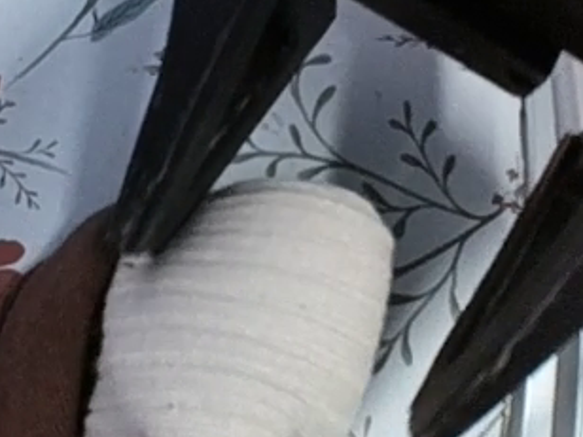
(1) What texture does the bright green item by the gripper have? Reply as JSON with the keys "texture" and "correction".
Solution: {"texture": "ribbed", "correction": "The item is white or cream, not bright green."}
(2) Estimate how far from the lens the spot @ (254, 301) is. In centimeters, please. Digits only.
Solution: 10
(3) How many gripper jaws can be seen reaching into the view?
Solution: Two gripper jaws can be seen.
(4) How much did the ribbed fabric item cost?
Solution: Can't tell from the photo.
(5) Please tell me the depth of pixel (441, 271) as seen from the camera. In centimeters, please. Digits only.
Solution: 15
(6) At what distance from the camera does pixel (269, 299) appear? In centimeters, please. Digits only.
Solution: 10
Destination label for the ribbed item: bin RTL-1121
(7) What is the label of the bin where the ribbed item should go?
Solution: RTL-1121
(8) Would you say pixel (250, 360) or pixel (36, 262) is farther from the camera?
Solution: pixel (36, 262)
